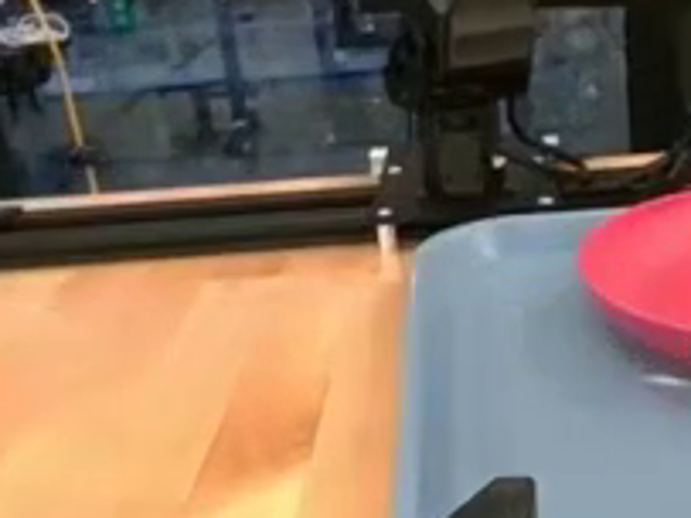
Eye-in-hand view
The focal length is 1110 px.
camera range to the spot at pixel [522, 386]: 521 millimetres
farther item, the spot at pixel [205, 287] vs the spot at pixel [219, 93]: the spot at pixel [219, 93]
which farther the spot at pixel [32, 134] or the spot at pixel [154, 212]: the spot at pixel [32, 134]
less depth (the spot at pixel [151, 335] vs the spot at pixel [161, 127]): the spot at pixel [151, 335]
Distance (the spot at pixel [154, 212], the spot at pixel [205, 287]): 148 millimetres
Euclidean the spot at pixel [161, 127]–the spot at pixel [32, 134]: 886 millimetres
